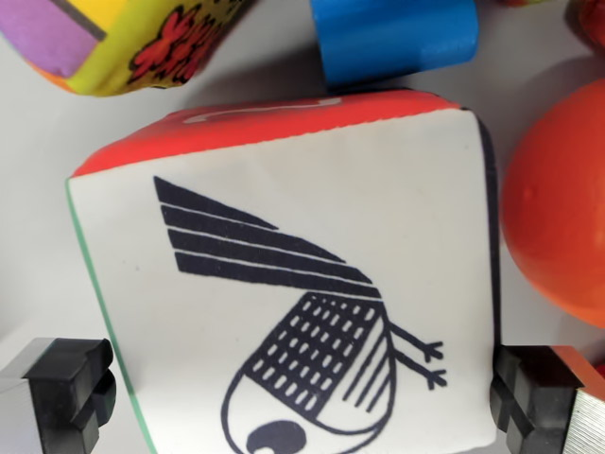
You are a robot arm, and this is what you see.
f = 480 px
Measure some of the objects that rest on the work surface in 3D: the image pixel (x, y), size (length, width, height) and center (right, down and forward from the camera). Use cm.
- red object: [204, 129], [7.2, 0.7, 7.5], [-0.6, -3.0, 12.5] cm

